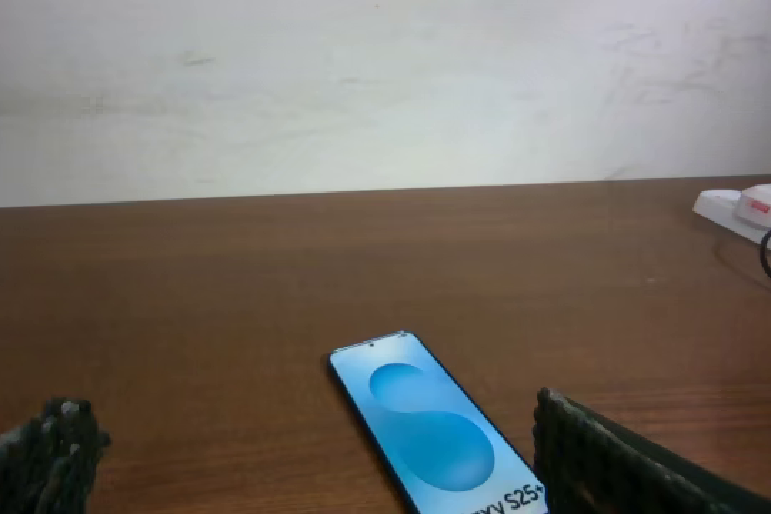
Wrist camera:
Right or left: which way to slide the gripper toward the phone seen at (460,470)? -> right
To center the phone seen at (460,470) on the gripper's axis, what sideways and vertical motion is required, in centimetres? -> right by 8.3 centimetres, down by 15.9 centimetres
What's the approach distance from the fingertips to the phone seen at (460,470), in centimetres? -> about 11.9 centimetres
